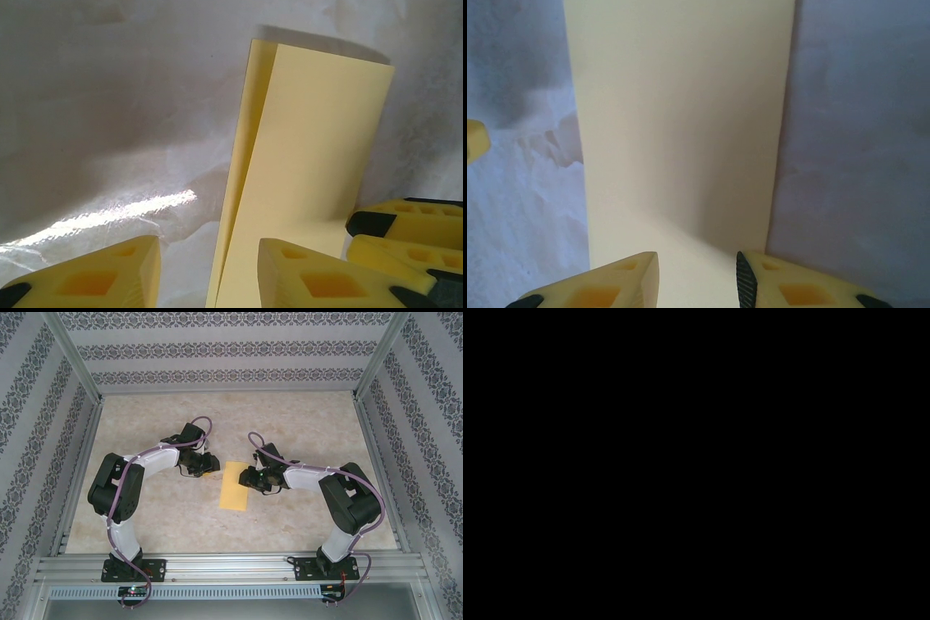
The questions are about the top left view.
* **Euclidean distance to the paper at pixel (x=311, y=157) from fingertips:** 3 inches
